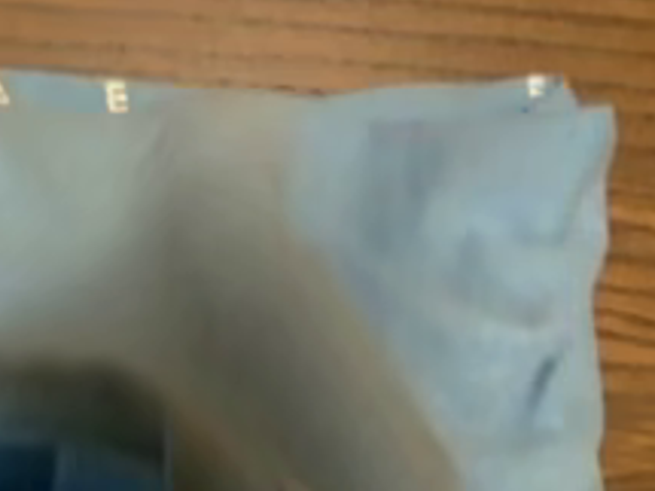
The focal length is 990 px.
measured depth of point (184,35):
254 millimetres
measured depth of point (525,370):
254 millimetres
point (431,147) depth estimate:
253 millimetres
